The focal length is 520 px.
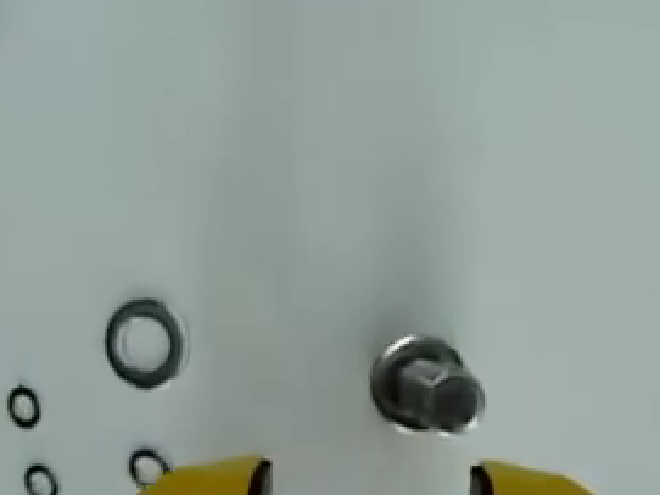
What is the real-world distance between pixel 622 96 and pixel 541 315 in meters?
0.12

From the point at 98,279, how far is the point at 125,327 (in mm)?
24

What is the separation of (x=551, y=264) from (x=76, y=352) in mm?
201

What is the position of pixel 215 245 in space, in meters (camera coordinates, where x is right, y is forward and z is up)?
(-0.045, 0.202, 0.001)

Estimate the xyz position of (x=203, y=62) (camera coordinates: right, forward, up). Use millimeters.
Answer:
(-57, 217, 83)

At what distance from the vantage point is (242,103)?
0.699ft

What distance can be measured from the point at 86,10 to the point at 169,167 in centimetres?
10.5

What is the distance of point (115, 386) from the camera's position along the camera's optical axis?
0.629 feet

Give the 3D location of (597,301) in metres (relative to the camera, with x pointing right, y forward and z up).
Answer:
(0.113, 0.198, -0.023)

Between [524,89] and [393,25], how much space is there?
0.219 feet

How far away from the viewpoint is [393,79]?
215mm

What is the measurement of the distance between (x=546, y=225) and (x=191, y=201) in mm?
148

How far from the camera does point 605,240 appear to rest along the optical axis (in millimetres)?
203

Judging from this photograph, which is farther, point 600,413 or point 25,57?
point 25,57

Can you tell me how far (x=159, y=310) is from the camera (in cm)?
19.7

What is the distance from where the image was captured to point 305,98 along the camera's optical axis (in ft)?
0.70

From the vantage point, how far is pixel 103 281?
0.20 metres

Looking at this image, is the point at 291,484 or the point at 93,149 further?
the point at 93,149

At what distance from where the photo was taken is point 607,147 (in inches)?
8.28

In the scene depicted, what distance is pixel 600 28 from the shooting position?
222 millimetres

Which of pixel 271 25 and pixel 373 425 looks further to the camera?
pixel 271 25
